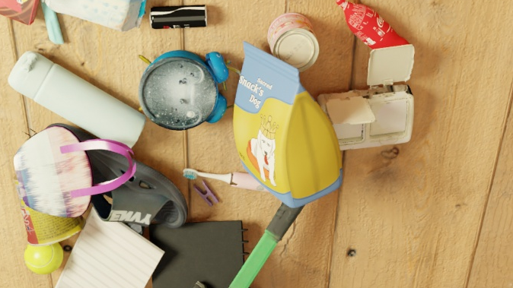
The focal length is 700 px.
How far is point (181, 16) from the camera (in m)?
0.983
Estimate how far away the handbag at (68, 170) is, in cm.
102.8
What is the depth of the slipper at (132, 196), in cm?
109.7
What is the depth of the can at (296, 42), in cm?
99.4
